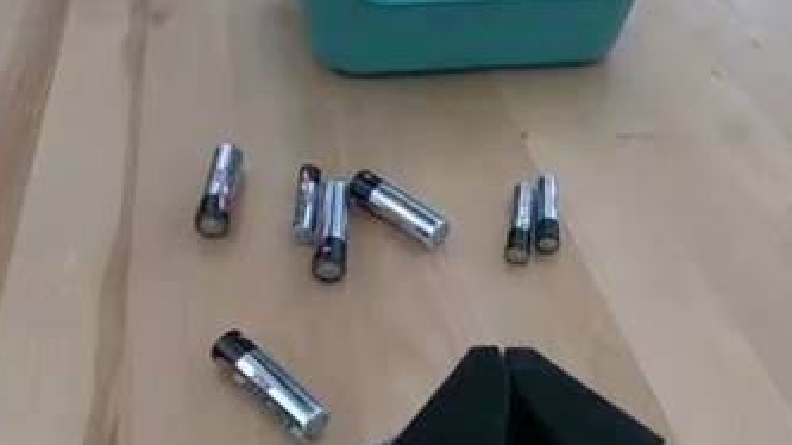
Compared with the jaws, the thin dark cylindrical battery at (222, 182) is off to the left.
The left/right gap between the gripper fingers and the silver battery at (308, 193) measures 66mm to the left.
Along where the gripper points, the separation between its tips and the small battery at (265, 379) is 134mm.
To be in line with the small battery at (265, 379), the fingertips should slide 68mm to the left.
